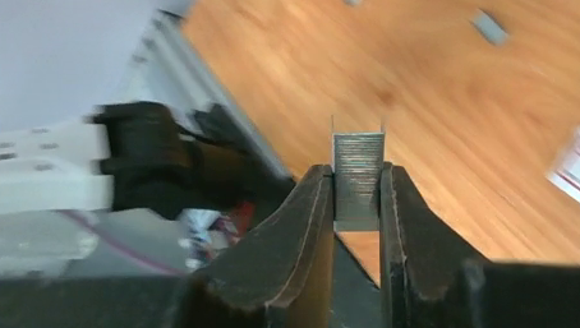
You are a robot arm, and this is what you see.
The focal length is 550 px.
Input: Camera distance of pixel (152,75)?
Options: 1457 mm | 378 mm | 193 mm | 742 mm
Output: 742 mm
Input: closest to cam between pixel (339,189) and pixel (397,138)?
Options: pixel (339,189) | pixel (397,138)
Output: pixel (339,189)
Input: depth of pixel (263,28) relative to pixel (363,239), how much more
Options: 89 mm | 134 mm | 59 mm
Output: 134 mm
